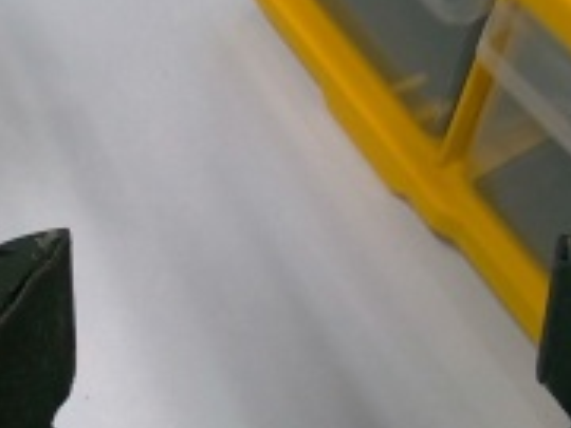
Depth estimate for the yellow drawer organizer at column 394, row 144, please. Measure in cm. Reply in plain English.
Along the camera's viewing axis, the yellow drawer organizer at column 394, row 144 is 26.2cm out.
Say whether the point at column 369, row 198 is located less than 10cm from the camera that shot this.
no
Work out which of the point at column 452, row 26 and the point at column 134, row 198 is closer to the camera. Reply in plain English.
In the depth comparison of the point at column 452, row 26 and the point at column 134, row 198, the closer one is the point at column 452, row 26.
